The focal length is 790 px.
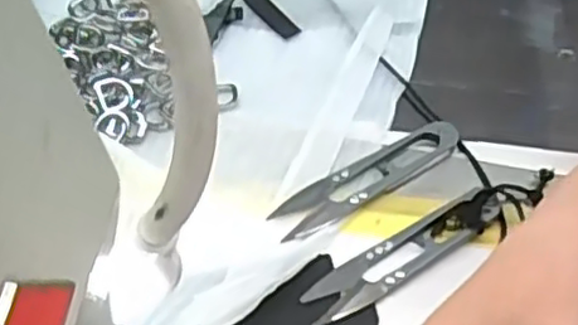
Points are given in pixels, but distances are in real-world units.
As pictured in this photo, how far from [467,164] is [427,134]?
0.97 inches

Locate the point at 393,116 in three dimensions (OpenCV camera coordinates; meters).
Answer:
(0.055, -0.024, 0.414)

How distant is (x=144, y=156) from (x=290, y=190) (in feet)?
0.238

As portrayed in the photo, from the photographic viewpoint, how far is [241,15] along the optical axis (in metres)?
0.456

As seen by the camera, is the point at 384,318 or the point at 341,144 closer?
the point at 384,318

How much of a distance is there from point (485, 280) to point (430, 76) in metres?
0.199

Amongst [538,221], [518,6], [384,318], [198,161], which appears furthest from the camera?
[518,6]

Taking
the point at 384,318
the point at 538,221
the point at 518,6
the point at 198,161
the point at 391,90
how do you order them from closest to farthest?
the point at 198,161, the point at 538,221, the point at 384,318, the point at 391,90, the point at 518,6

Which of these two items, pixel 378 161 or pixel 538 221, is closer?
pixel 538 221

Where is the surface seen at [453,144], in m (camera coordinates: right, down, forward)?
(0.082, -0.009, 0.392)

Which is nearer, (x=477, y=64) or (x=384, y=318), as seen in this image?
(x=384, y=318)

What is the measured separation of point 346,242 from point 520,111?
0.128 m

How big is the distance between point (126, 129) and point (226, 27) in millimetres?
91

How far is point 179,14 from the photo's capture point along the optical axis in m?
0.137

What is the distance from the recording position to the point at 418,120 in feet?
1.365

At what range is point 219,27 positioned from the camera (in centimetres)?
44.7

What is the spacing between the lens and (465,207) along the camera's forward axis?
0.364m

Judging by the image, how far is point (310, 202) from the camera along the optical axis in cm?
37.2

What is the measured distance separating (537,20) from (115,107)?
24.6cm

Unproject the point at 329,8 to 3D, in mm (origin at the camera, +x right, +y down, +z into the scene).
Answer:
(24, -90, 458)

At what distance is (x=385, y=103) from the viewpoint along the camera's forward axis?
41.8cm

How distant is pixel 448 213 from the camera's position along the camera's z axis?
1.196 ft

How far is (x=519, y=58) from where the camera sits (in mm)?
445
